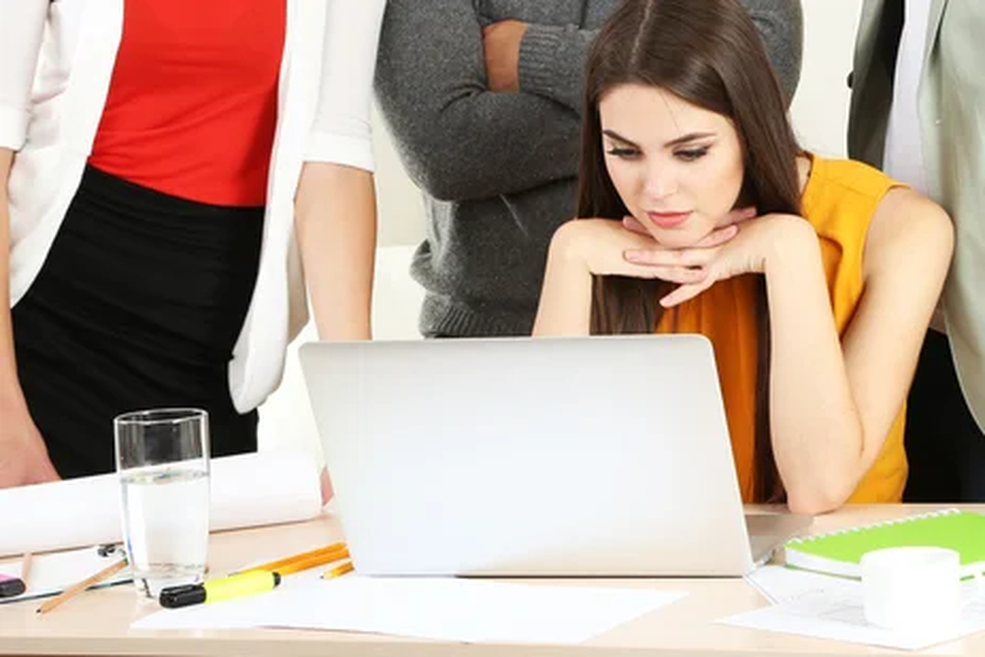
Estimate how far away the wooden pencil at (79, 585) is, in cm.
280.0
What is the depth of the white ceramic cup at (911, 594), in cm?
252.8
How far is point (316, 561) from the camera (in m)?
2.897
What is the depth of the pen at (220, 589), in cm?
277.0
